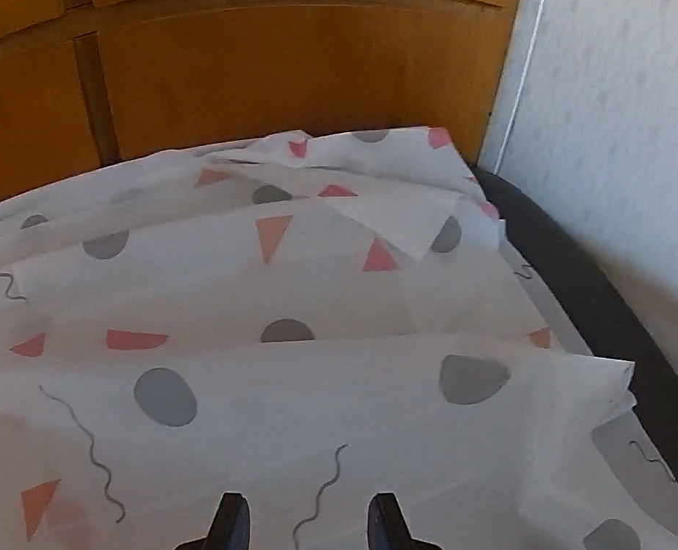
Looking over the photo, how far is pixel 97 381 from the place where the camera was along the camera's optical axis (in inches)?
7.28

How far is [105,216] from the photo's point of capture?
0.311m

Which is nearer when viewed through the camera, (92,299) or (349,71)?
(92,299)

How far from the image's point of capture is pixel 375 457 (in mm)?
185

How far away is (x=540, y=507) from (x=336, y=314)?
0.155m

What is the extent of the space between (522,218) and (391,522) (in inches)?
13.65

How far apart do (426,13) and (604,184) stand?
217mm

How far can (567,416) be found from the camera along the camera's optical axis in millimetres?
168

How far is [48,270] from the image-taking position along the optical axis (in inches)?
9.24

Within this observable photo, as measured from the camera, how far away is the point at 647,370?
271mm

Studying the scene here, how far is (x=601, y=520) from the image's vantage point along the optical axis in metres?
0.150

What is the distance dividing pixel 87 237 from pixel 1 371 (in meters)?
0.130

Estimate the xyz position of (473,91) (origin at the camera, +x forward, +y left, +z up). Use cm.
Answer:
(43.5, -14.1, 20.2)

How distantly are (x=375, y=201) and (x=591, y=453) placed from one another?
8.20 inches

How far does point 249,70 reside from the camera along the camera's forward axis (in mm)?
340

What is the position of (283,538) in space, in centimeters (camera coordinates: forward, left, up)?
(16.4, 2.3, -11.0)

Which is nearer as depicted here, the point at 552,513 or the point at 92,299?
the point at 552,513

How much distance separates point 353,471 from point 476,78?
40.7 centimetres

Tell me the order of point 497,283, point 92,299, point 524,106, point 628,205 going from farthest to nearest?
point 524,106 → point 628,205 → point 497,283 → point 92,299

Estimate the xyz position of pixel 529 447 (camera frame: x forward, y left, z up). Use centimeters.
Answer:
(17.2, -8.5, -7.0)

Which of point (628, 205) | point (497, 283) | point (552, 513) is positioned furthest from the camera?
point (628, 205)

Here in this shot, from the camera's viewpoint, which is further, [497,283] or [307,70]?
[307,70]

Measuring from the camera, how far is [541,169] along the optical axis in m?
0.423
